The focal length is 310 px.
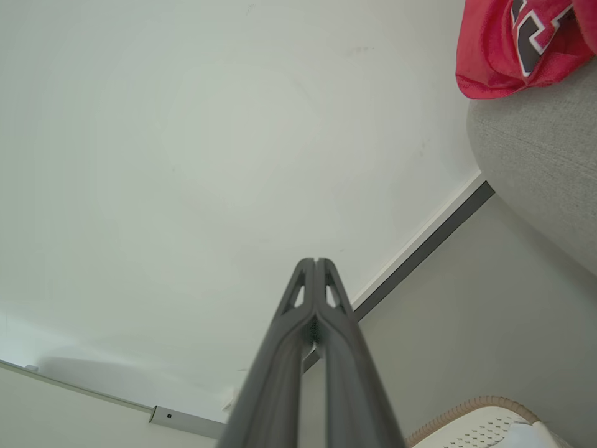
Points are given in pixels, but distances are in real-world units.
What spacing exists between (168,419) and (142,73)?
2.821ft

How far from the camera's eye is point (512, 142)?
273 mm

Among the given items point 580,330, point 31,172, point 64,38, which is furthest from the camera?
point 31,172

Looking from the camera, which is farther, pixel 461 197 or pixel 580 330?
pixel 461 197

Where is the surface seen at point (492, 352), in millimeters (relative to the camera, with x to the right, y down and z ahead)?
(336, 223, 486)

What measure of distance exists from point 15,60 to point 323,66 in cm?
51.9

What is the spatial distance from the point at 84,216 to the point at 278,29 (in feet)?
1.810

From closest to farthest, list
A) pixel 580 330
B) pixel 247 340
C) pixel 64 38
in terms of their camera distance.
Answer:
1. pixel 580 330
2. pixel 64 38
3. pixel 247 340

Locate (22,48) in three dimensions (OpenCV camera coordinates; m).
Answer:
(-0.457, -0.291, 0.531)

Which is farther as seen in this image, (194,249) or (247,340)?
(247,340)

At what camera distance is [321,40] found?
526 millimetres

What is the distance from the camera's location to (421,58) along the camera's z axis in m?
0.536

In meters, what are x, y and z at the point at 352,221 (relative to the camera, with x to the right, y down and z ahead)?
(0.125, -0.005, 0.696)

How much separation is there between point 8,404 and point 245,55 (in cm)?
94.2

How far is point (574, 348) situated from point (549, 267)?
0.141 m

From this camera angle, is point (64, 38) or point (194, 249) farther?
point (194, 249)

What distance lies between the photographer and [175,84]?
22.07 inches

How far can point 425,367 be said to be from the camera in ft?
1.929

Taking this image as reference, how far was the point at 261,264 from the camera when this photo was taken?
75.4cm

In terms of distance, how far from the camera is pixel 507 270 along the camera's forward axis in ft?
1.771

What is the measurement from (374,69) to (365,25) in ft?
0.219

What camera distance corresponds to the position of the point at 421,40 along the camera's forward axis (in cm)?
52.3

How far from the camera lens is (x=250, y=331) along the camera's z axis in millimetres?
871
